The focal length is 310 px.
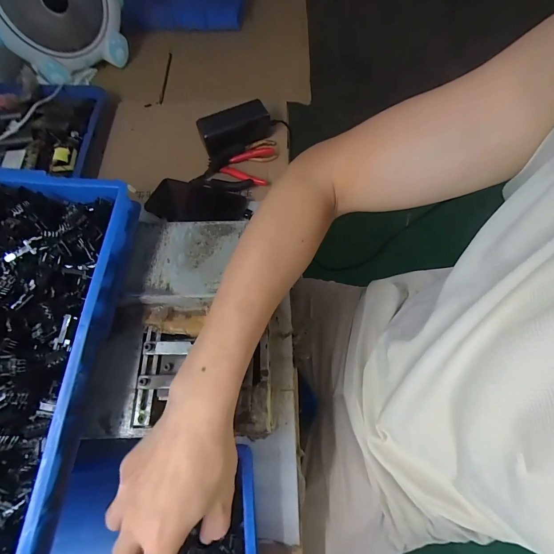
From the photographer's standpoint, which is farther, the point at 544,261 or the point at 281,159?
the point at 281,159

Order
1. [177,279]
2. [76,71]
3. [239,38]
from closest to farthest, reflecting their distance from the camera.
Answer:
1. [177,279]
2. [76,71]
3. [239,38]

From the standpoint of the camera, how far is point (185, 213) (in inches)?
20.94

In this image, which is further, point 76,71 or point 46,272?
point 76,71

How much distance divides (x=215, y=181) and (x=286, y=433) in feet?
1.395

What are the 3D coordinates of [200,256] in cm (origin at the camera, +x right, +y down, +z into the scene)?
(-9.3, -2.5, 37.3)

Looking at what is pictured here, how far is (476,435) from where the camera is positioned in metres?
0.276

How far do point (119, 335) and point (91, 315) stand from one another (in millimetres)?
69

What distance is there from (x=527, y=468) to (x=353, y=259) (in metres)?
0.460

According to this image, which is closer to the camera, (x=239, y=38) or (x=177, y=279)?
(x=177, y=279)

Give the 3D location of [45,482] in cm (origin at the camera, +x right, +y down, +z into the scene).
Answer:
(-19.3, 17.2, 25.5)

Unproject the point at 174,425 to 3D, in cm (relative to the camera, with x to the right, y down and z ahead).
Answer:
(-7.9, 11.5, 23.6)

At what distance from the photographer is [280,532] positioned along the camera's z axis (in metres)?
0.352

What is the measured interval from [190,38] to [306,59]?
1.046 ft

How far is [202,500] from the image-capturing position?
22.8cm

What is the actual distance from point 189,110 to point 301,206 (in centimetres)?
51.7

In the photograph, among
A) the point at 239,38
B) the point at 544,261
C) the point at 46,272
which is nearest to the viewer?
the point at 544,261

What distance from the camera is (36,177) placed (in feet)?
1.139

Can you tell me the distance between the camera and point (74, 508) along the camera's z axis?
35.3cm

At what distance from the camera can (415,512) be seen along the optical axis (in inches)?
15.34

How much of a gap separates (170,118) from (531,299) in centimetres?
69.8

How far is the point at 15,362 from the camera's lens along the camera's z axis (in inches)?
10.94

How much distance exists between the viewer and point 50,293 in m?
0.304
